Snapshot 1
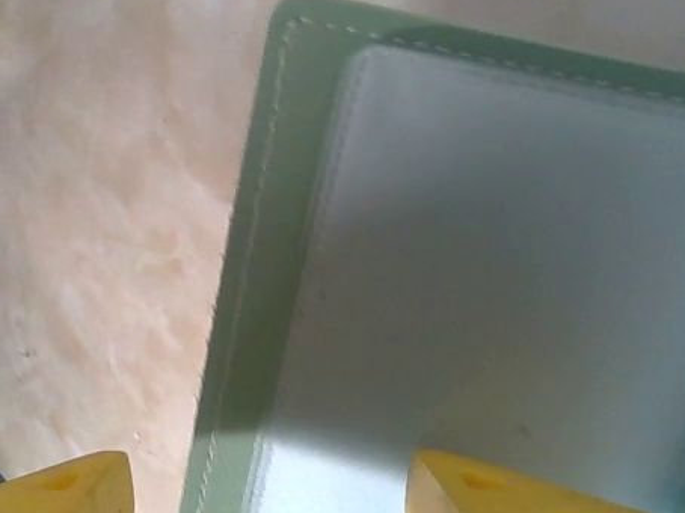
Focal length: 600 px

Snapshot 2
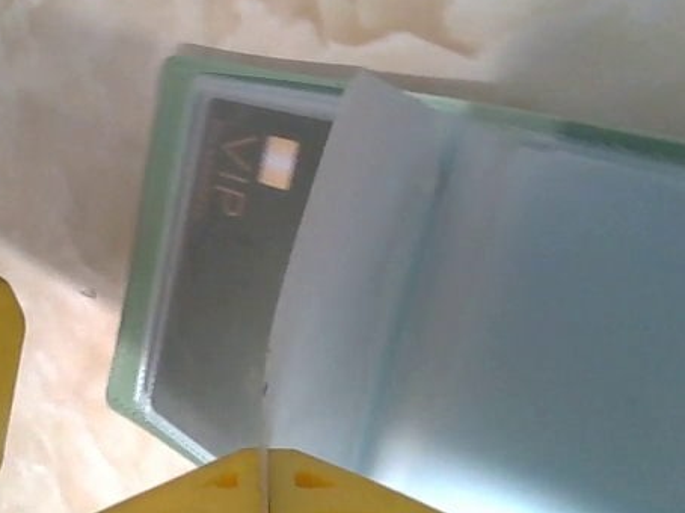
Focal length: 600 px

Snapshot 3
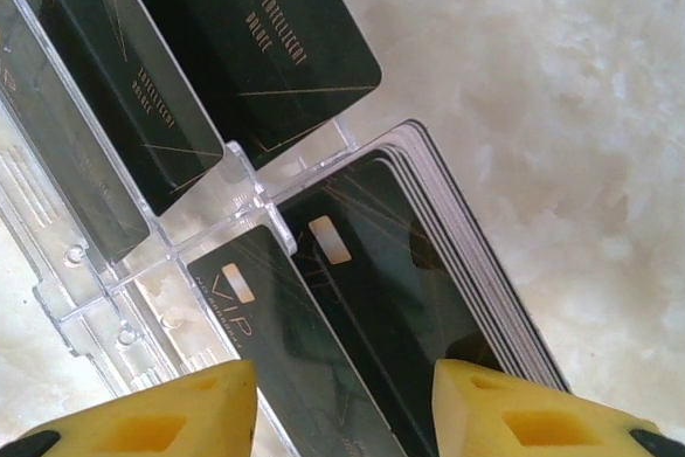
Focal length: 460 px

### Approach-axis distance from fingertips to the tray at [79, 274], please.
About 7.8 centimeters.

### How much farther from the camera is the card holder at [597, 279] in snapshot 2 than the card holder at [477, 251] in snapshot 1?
2.1 centimeters.

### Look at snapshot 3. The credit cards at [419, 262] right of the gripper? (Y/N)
Y.

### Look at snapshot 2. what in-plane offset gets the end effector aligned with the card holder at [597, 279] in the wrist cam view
Right by 5.9 centimeters, up by 2.3 centimeters.

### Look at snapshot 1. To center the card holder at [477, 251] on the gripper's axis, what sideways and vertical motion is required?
Right by 3.0 centimeters, up by 3.6 centimeters.

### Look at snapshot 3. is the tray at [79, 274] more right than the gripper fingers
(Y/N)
N.

